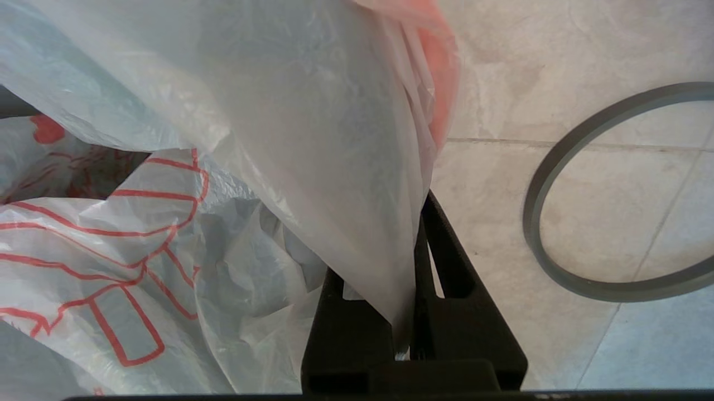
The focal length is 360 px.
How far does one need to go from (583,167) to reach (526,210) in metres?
0.072

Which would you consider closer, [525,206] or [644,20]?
[644,20]

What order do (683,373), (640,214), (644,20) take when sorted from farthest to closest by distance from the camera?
(683,373) → (640,214) → (644,20)

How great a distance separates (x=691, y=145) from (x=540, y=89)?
165 mm

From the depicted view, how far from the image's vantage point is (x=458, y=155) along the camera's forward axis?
1.262ft

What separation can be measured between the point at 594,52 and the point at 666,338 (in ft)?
1.380

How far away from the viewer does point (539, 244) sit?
1.383ft

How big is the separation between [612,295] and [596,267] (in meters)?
0.045

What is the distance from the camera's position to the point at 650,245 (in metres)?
0.415

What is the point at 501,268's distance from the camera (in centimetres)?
45.7

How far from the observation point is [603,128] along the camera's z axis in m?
0.351

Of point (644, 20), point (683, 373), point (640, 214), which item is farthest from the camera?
point (683, 373)

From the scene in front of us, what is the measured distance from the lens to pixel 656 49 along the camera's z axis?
0.315 metres

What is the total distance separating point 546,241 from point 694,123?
18.1 centimetres

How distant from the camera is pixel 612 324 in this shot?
0.483 m

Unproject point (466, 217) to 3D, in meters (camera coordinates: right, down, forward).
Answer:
(0.126, 0.020, 0.423)

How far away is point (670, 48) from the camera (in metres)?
0.314

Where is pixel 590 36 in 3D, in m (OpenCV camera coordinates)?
(0.206, -0.147, 0.316)

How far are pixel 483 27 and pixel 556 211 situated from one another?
221 mm

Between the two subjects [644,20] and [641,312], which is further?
[641,312]

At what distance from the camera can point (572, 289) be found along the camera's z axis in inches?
17.31

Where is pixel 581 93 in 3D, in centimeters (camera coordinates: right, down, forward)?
(21.3, -10.3, 34.1)
